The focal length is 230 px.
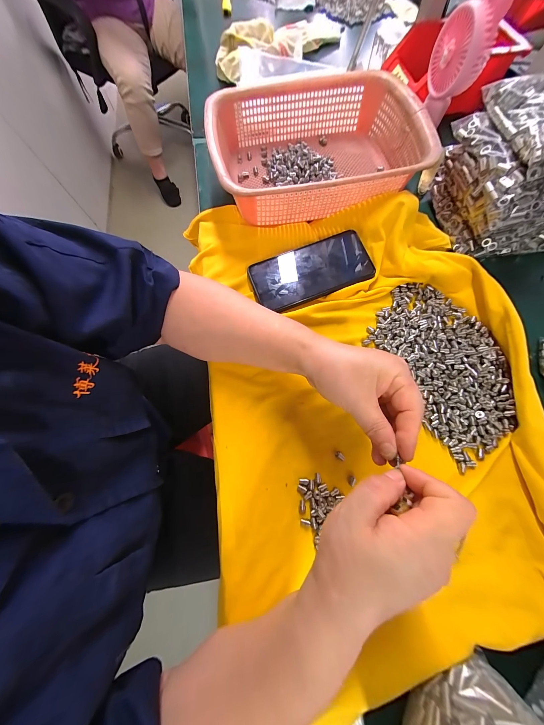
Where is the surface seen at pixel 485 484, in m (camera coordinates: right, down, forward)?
(0.233, 0.133, 0.253)

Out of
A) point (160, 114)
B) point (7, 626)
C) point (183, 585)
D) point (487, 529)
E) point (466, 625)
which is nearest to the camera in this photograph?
point (7, 626)

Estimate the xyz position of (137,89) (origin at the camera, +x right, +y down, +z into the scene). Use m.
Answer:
(-0.594, -1.208, 1.023)

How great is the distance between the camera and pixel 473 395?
26.8cm

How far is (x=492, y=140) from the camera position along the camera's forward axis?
267 mm

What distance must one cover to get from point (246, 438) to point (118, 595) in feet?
0.52

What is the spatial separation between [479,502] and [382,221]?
35.0 centimetres

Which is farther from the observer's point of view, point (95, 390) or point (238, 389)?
point (238, 389)

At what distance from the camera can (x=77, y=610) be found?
156 mm

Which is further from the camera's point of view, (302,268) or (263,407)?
(302,268)

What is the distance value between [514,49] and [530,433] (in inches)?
22.88

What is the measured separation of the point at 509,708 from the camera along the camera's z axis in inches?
6.35

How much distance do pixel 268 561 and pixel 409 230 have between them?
0.43 metres

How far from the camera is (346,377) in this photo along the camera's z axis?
188 millimetres

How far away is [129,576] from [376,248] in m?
0.45

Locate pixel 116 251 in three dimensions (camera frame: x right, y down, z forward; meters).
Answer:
(-0.137, -0.097, 0.204)

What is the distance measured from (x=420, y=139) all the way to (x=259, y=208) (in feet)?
0.77

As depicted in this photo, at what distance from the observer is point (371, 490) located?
0.15m

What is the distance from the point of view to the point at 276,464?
256 mm

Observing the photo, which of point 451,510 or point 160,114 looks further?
point 160,114

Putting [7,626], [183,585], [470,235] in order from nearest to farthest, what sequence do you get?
[7,626] → [470,235] → [183,585]

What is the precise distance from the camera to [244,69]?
0.46 meters

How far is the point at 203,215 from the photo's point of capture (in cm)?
35.3
